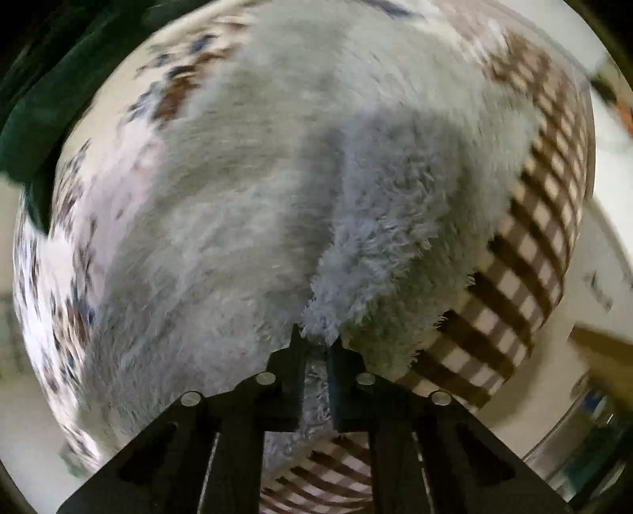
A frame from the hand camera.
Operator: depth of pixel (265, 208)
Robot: 131 millimetres
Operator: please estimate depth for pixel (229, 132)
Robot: 139 millimetres
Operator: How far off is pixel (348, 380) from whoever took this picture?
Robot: 80 millimetres
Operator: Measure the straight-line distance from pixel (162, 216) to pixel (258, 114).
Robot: 103 millimetres
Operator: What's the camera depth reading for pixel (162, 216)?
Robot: 157 millimetres
